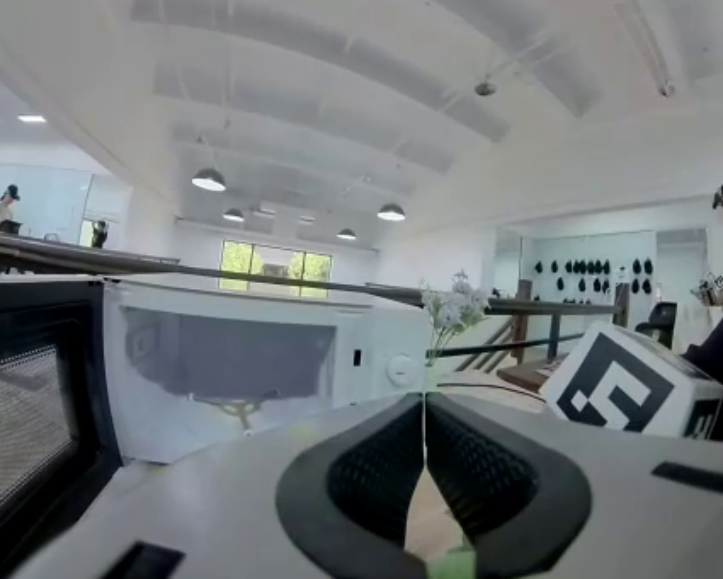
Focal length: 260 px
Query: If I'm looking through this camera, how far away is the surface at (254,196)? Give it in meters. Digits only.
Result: 5.555
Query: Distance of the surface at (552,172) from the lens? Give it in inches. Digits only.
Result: 98.1
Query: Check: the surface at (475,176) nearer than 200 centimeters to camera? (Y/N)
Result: N
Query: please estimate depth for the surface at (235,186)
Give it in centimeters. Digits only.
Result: 519.8
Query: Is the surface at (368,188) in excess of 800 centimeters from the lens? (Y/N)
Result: N
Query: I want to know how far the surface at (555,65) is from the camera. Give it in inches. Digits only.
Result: 63.2
